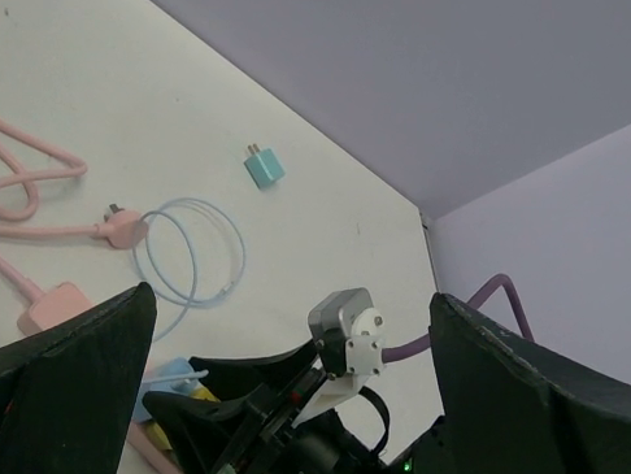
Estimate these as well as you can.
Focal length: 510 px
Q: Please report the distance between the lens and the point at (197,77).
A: 67.3cm
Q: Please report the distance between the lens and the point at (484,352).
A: 10.2cm
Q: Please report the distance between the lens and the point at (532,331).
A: 89.5cm
